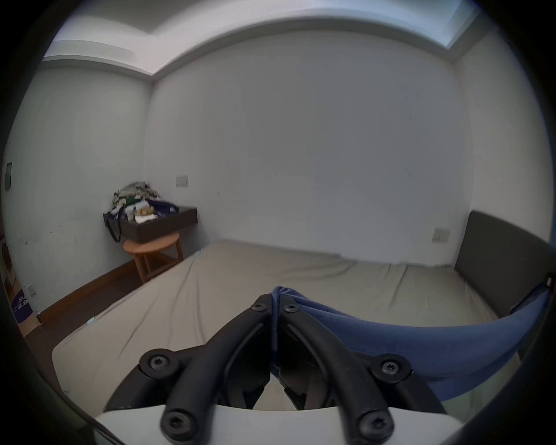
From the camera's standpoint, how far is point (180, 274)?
785mm

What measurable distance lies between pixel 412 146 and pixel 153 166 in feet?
7.817

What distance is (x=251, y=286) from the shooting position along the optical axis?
0.761 m

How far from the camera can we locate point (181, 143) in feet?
4.142

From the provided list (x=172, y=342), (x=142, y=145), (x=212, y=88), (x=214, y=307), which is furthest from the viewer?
(x=142, y=145)

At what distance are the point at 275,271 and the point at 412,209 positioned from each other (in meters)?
0.986

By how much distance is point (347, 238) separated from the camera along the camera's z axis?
41.79 inches

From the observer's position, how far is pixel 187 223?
4.161 feet

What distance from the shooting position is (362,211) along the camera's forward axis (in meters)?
0.986

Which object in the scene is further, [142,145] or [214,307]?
[142,145]

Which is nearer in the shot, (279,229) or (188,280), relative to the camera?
(188,280)

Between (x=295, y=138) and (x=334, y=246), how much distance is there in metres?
0.783

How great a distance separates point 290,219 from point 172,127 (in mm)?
1497

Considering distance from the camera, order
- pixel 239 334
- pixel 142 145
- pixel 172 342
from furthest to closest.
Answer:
pixel 142 145 → pixel 172 342 → pixel 239 334

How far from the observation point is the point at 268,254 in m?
1.103

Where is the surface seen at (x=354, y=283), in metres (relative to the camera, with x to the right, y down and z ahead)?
(0.405, 0.322, 0.787)

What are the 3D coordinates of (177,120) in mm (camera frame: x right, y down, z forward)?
(-984, -1016, 1214)

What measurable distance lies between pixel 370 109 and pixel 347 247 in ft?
3.149

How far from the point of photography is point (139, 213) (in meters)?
0.920

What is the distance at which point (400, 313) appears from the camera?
1.753 ft

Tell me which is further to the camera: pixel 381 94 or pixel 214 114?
pixel 214 114

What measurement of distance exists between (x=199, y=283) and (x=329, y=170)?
99.8cm

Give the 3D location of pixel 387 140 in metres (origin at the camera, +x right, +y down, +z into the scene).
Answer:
(0.700, -0.531, 0.819)
